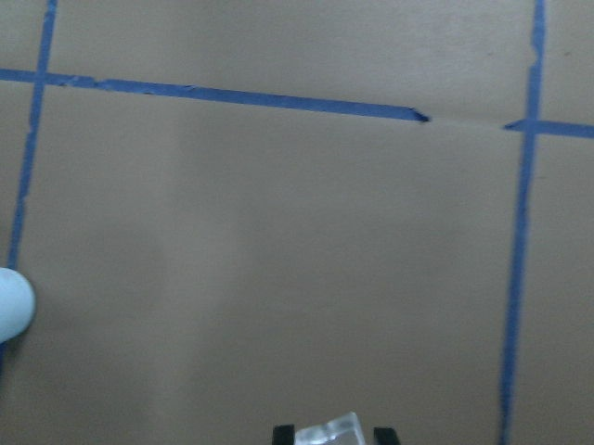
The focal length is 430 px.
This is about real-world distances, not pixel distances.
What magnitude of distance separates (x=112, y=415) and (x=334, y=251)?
0.716ft

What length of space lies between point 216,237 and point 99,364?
13.9 cm

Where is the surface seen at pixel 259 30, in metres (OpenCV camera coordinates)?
(-0.031, -0.153, 0.343)

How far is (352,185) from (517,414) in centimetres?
20.4

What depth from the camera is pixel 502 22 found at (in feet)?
1.060

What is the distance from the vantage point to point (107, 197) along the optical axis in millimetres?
349

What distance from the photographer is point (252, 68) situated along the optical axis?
34.2 cm

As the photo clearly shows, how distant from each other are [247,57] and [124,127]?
0.376 feet

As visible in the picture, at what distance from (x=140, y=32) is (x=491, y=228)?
319 millimetres

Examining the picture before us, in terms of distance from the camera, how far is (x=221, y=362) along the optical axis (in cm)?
33.2

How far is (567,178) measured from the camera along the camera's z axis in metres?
0.312

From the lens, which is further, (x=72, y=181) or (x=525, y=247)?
(x=72, y=181)

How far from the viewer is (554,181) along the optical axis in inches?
12.33

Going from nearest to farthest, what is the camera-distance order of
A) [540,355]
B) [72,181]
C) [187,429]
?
[540,355] < [187,429] < [72,181]

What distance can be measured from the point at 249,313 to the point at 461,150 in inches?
8.01

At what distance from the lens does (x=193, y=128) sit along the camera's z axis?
13.57 inches

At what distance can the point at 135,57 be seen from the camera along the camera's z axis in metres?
0.353

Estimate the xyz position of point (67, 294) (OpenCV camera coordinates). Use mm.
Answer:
(-188, 60, 348)

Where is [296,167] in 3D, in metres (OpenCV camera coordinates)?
(-0.001, -0.042, 0.334)

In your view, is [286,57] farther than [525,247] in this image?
Yes

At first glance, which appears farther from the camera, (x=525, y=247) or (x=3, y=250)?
(x=3, y=250)

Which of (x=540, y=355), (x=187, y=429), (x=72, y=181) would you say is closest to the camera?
(x=540, y=355)

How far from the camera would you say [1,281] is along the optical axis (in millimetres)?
321
